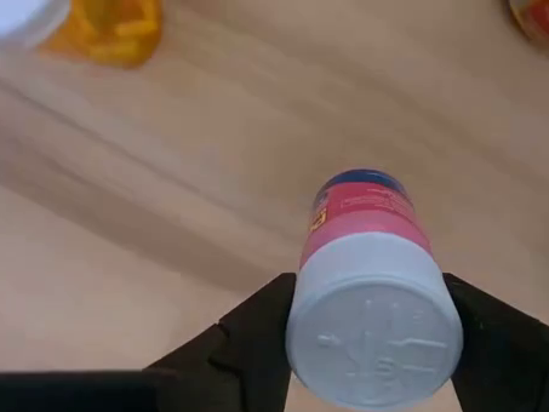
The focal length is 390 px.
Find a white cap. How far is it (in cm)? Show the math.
Pixel: (375, 326)
Endpoints: (374, 233), (374, 410)
Apparent size = 410 − 233 = 177 px
Physical size ≈ 3.9 cm
Distance from the camera = focal length × physical size / apparent size = 390 × 3.9 / 177 = 8.6 cm
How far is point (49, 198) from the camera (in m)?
0.220
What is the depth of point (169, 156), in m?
0.217
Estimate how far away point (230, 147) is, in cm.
17.3
